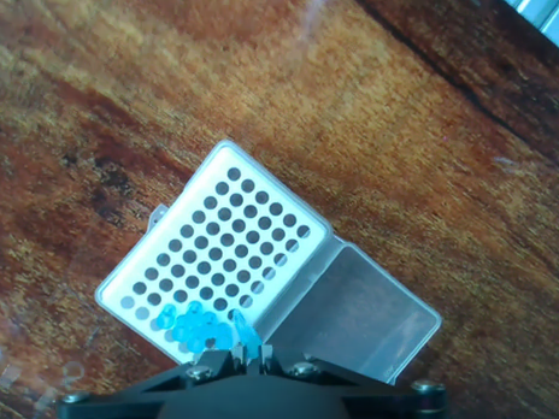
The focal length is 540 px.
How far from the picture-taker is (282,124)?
364 millimetres

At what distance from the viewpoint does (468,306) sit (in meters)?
0.39

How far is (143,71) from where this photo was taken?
0.35 m

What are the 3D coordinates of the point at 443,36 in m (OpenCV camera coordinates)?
(0.111, -0.116, 0.371)

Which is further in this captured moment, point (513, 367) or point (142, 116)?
point (513, 367)

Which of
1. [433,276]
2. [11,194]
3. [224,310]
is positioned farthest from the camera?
[433,276]

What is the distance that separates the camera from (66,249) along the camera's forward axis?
35.5 cm

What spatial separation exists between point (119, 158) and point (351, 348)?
203mm

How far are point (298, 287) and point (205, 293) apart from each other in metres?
0.06

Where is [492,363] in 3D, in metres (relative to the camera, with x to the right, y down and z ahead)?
(0.152, 0.110, 0.397)

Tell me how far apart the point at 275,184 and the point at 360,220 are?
8.8 centimetres

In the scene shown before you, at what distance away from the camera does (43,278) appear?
0.35 metres

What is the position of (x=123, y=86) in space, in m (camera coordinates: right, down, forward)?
(-0.101, -0.080, 0.350)

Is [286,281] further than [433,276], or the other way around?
[433,276]

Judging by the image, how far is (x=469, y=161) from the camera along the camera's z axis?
0.38m

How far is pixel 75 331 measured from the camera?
1.181 ft

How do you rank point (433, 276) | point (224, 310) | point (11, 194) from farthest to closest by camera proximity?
point (433, 276)
point (11, 194)
point (224, 310)

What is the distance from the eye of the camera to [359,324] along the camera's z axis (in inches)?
14.83

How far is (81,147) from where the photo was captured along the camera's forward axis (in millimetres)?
350

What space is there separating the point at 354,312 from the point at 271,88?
0.16 meters

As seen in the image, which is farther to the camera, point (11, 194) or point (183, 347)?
point (11, 194)

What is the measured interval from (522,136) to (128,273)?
279mm
